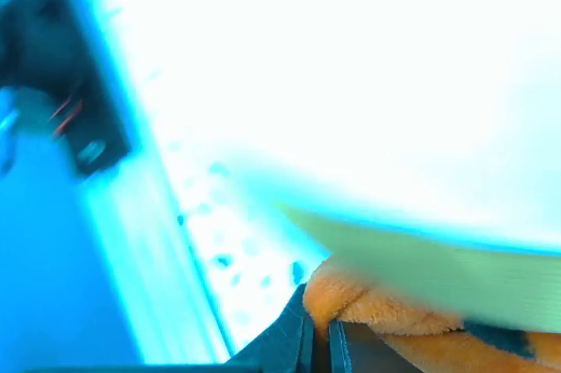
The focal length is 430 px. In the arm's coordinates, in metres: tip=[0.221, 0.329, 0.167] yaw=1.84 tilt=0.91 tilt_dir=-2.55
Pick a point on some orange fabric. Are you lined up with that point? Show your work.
Orange fabric: pixel (337, 296)
Spot straight below the gripper: (409, 265)
Gap right in the image ≈ 0.017 m, ignoring height (the point only appears left of the landing spot because of the viewpoint)
Gap up in the image ≈ 0.005 m, ignoring height (the point only appears below the landing spot because of the viewpoint)
Image right, in the arm's axes = (cos(yaw), sin(yaw)) = (cos(1.84), sin(1.84)) = (-0.266, 0.964)
Image up, in the arm's axes = (-sin(yaw), cos(yaw)) = (-0.964, -0.266)
Move = gap right · image right + gap up · image up = 0.017 · (-0.266, 0.964) + 0.005 · (-0.964, -0.266) = (-0.009, 0.015) m
New position = tip + move = (0.221, 0.329) + (-0.009, 0.015) = (0.212, 0.344) m
Length of the move = √((-0.009)² + 0.015²) = 0.017 m
Lined up (within 0.02 m)? 0.017 < 0.02, so yes
